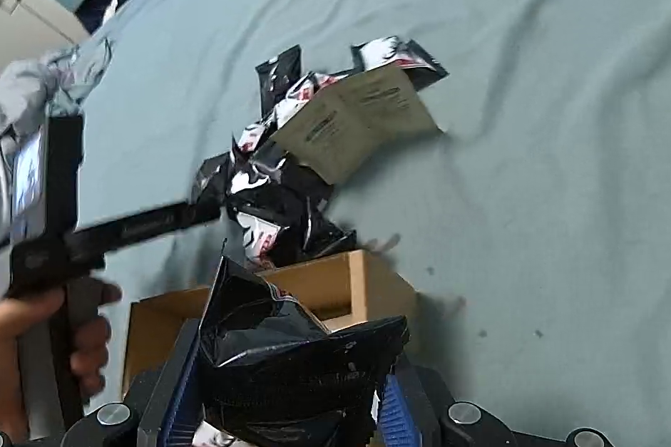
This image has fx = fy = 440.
Going straight from the crumpled black snack packet at (298, 379) to the open cardboard box at (381, 299) covers 4.0 inches.
Width-wise, the tan paper sachet comes in at 3.5 inches.
From the camera's viewpoint, the farther of the open cardboard box and the tan paper sachet is the tan paper sachet.
Taking depth into account, the bed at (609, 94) and the tan paper sachet at (361, 116) are 6.5 inches apart.
The crumpled black snack packet lies at roughly 4.2 inches from the camera.
